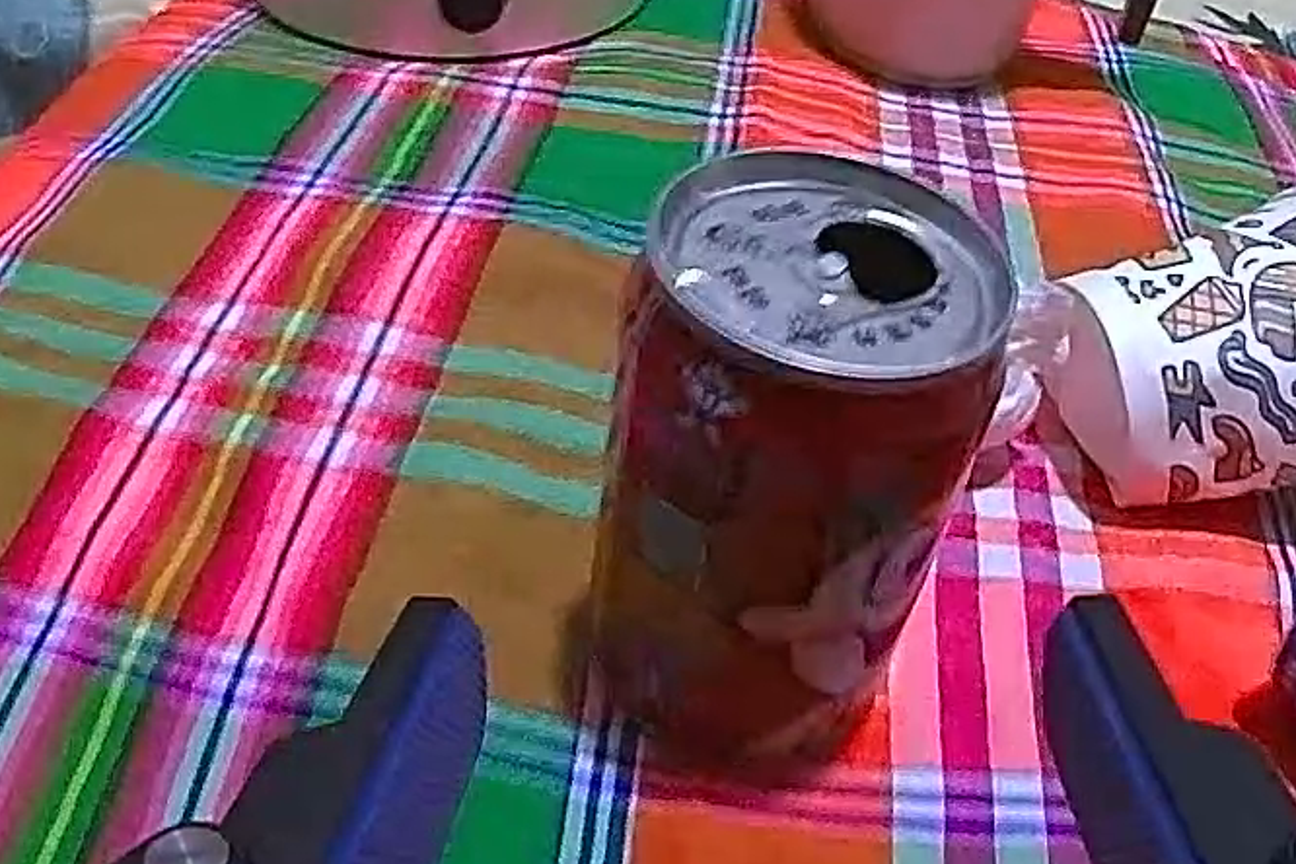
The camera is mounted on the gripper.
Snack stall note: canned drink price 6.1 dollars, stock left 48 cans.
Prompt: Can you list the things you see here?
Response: There is a drink can, a white item with a printed pattern, a pale rounded object, part of another object with a dark spot, a plaid cloth and two dark gripper fingers.

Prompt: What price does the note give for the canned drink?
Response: The note gives a price of 6.1 dollars for the canned drink.

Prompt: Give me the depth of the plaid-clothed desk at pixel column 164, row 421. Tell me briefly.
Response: It's about 0.213 metres away.

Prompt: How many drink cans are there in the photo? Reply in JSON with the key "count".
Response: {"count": 1}

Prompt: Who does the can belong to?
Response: I can't tell from the photo who owns the can.

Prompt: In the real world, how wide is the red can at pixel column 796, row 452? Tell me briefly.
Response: Just about 0.045 metres.

